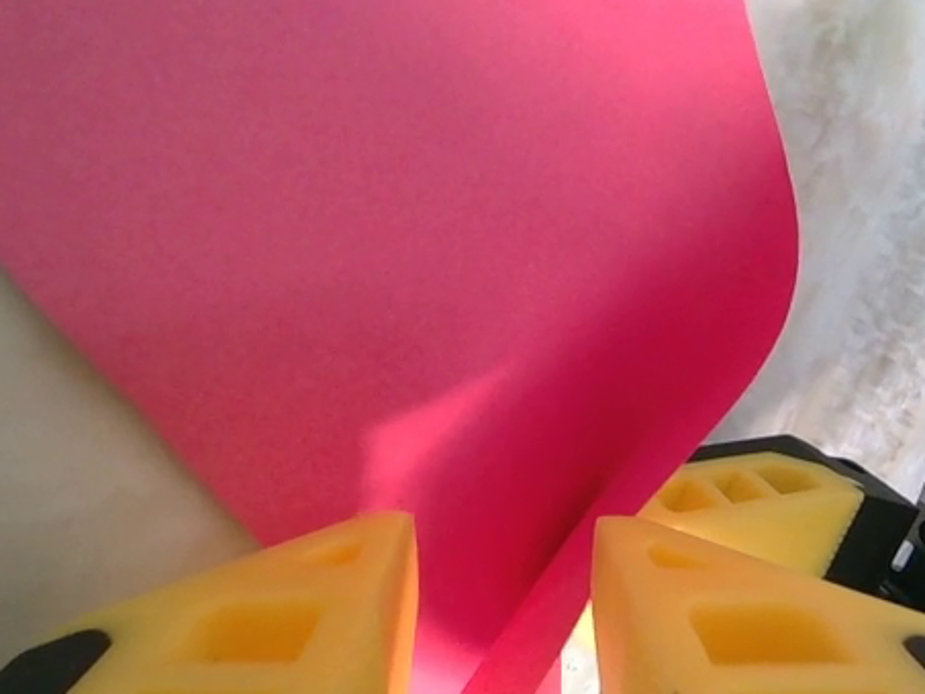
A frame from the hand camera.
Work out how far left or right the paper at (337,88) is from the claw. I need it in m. 0.016 left
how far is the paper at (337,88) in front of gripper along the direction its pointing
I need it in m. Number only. 0.007
